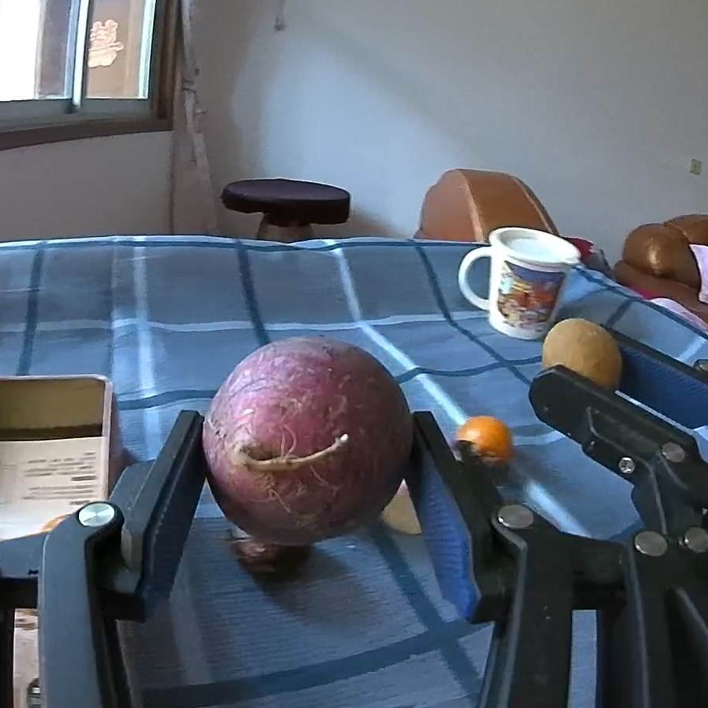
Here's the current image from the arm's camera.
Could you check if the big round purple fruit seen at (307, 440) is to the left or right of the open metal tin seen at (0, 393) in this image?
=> right
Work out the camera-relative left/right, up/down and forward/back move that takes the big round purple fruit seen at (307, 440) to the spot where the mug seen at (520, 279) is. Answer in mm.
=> right: 218, up: 45, forward: 356
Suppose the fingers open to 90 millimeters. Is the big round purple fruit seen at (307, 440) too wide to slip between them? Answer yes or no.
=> No
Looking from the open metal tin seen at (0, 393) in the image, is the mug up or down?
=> up
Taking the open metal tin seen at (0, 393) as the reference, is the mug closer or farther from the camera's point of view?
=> farther
